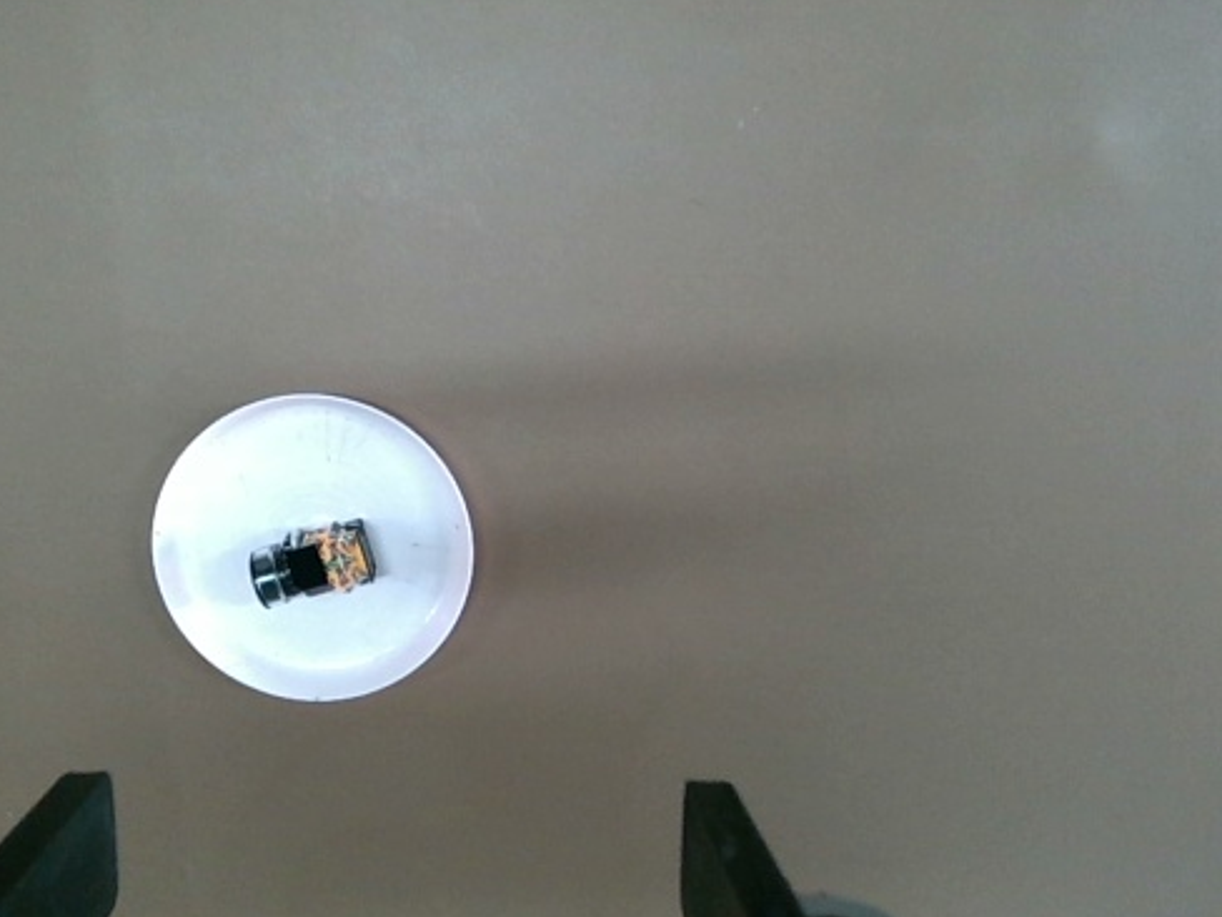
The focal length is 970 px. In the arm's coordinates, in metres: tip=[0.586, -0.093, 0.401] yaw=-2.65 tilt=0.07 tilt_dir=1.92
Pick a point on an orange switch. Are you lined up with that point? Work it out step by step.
Orange switch: at (314, 569)
Going straight down, the gripper lands at: (452, 427)
Error right in the picture ~ -0.078 m
Error up in the picture ~ -0.075 m
Picture right, in the arm's axes = (cos(yaw), sin(yaw)) = (cos(-2.65), sin(-2.65)) = (-0.882, -0.472)
Picture up, in the arm's axes = (-sin(yaw), cos(yaw)) = (0.472, -0.882)
Move = error right * picture right + error up * picture up = -0.078 * (-0.882, -0.472) + (-0.075) * (0.472, -0.882) = (0.033, 0.103) m
Target = tip + move = (0.586, -0.093) + (0.033, 0.103) = (0.619, 0.010) m
Distance to move = sqrt(0.033**2 + 0.103**2) = 0.108 m
Lined up (within 0.02 m)? 0.108 >= 0.02, so no
